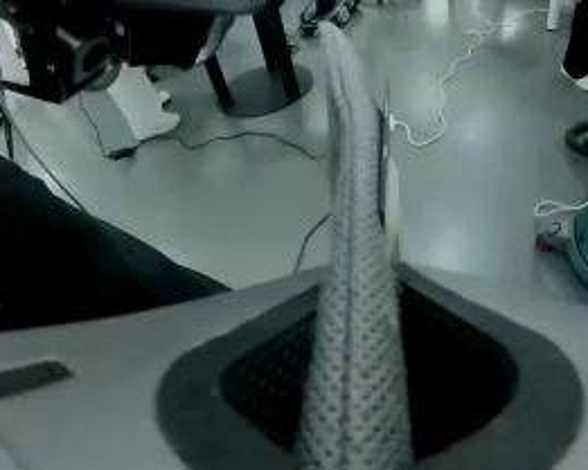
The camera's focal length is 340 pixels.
<question>I need to know which is nearer the camera, the spot at (318, 12) or the spot at (435, 208).</question>
<answer>spot at (435, 208)</answer>
<question>I need to know which is nearer the camera, the spot at (424, 210) or the spot at (559, 46).</question>
<answer>spot at (424, 210)</answer>
<question>I need to know which is nearer the camera, the spot at (451, 187) or the spot at (442, 77).</question>
<answer>spot at (451, 187)</answer>
<question>Are the camera and the spot at (476, 37) more than 11 feet apart? Write 1 for yes and 0 for no.</question>
<answer>0</answer>
